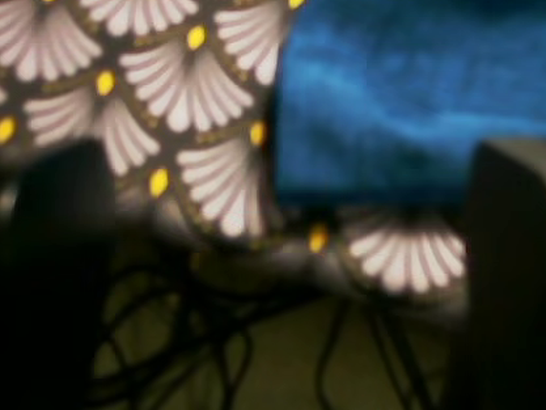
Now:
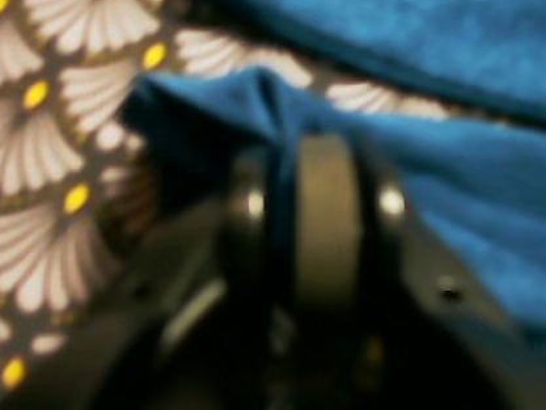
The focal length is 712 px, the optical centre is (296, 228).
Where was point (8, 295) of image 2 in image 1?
[248, 72]
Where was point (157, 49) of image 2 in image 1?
out of view
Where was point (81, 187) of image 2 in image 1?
out of view
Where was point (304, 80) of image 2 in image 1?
out of view
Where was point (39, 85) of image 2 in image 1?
out of view
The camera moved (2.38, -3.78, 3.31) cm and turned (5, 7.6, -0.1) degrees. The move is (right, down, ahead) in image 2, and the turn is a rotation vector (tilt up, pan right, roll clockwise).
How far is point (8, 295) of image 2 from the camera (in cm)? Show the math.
In image 1: (248, 72)
Lens distortion: small
Corrected for the turn = (248, 72) rotated by (-5, -7.6, 0.1) degrees = (153, 134)
Parallax in y = 134 - 295 = -161 px
Pixels from centre = 134 - 228 = -94 px
Depth = (focal length * move down - pixels from centre * move ahead) / parallax = (712 * (-3.78) - (-94) * 3.31) / (-161) = (-2691.36 - (-311.14)) / (-161) = -2380.22 / (-161) = 14.8 cm
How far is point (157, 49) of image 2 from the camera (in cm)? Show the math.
In image 1: out of view, so can't triangulate
Depth: about 17.1 cm
